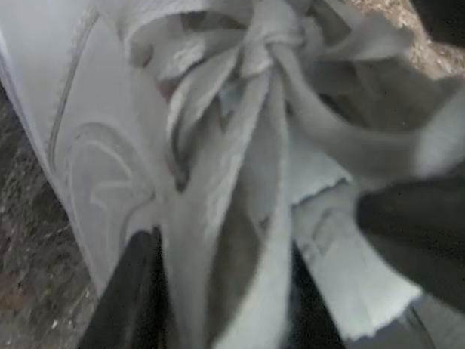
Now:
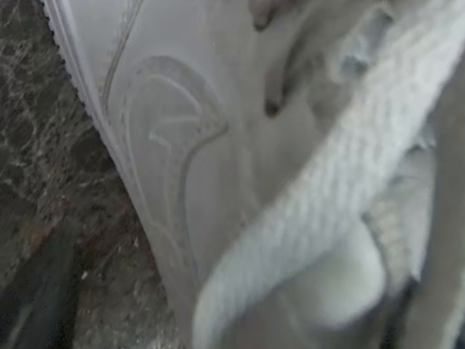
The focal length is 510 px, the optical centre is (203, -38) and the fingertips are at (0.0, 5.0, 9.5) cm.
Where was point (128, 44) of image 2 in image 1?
[66, 109]
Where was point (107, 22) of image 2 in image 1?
[46, 87]
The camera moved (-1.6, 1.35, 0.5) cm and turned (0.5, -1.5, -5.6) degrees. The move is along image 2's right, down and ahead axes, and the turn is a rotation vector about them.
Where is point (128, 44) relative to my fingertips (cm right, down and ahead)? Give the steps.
In image 1: (66, 109)
Lens distortion: small
Without the rotation = (66, 109) rotated by (-0.5, 1.5, 5.6) degrees = (66, 99)
Disparity in x = 66 − 128 = -62 px
Pixels from centre = 66 − 203 = -137 px
Depth = (focal length × move right − pixels from centre × move ahead) / disparity = (510 × (-1.6) − (-137) × 0.5) / (-62) = (-816 − (-68.5)) / (-62) = -747.5 / (-62) = 12.1 cm
Right of the camera = (x − centre x) × depth / focal length = (128 − 203) × 12.1 / 510 = -1.8 cm
Down from the camera = (y − centre y) × depth / focal length = (44 − (-38)) × 12.1 / 510 = 1.9 cm
From the fingertips = (right, down, depth) − fingertips = (-1.8, 1.9, 12.1) − (0.0, 5.0, 9.5) = (-1.8, -3.1, 2.6) cm
Would the fingertips close on that exact spot? no
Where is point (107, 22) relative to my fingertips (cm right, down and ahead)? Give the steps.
In image 1: (46, 87)
Lens distortion: small
Without the rotation = (46, 87) rotated by (-0.5, 1.5, 5.6) degrees = (49, 76)
Disparity in x = 49 − 107 = -58 px
Pixels from centre = 49 − 203 = -154 px
Depth = (focal length × move right − pixels from centre × move ahead) / disparity = (510 × (-1.6) − (-154) × 0.5) / (-58) = (-816 − (-77)) / (-58) = -739 / (-58) = 12.7 cm
Right of the camera = (x − centre x) × depth / focal length = (107 − 203) × 12.7 / 510 = -2.4 cm
Down from the camera = (y − centre y) × depth / focal length = (22 − (-38)) × 12.7 / 510 = 1.5 cm
From the fingertips = (right, down, depth) − fingertips = (-2.4, 1.5, 12.7) − (0.0, 5.0, 9.5) = (-2.4, -3.5, 3.2) cm
Would the fingertips close on that exact spot? no
